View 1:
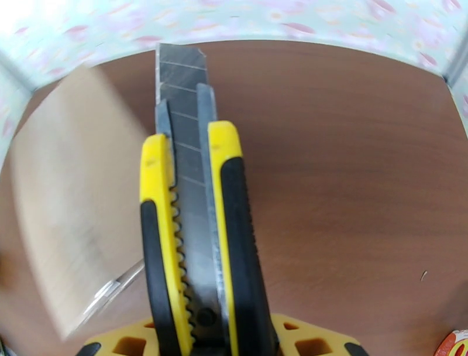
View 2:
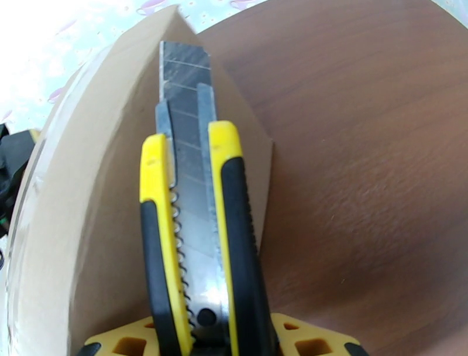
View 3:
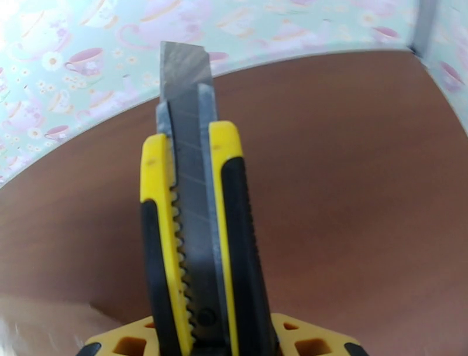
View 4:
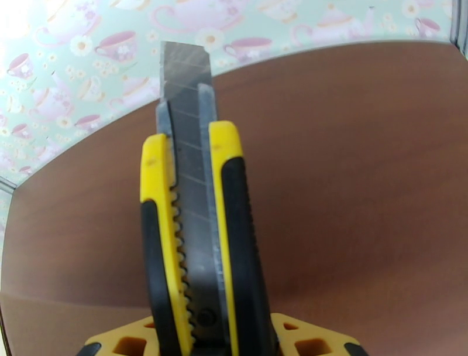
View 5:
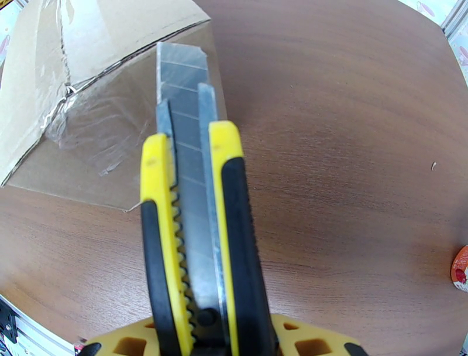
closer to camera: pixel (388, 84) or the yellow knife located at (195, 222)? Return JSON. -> {"estimate": "yellow knife located at (195, 222)"}
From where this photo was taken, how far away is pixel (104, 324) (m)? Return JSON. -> {"estimate_m": 0.23}
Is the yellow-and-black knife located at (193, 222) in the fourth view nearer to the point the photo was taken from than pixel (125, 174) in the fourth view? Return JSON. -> {"estimate": true}
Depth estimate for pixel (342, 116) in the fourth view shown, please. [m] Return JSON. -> {"estimate_m": 0.21}
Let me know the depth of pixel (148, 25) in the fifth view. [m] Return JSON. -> {"estimate_m": 0.09}
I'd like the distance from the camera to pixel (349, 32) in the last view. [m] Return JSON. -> {"estimate_m": 0.25}
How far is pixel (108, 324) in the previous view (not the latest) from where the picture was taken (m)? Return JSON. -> {"estimate_m": 0.23}
